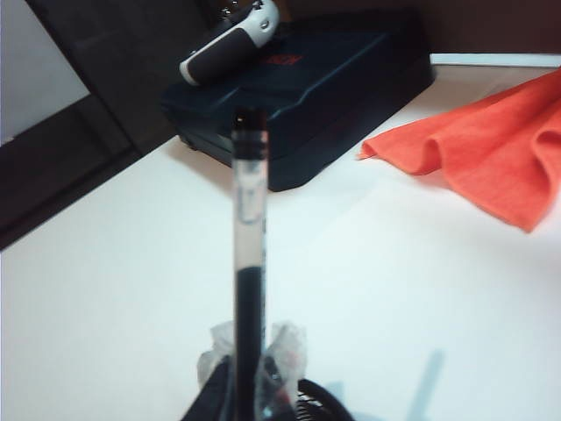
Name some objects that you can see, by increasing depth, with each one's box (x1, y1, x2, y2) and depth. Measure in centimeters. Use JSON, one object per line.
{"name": "orange cloth", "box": [359, 68, 561, 232], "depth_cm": 35.0}
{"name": "dark blue tool case", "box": [161, 10, 434, 191], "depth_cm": 42.6}
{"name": "black and white handheld tool", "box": [179, 0, 280, 86], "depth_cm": 53.8}

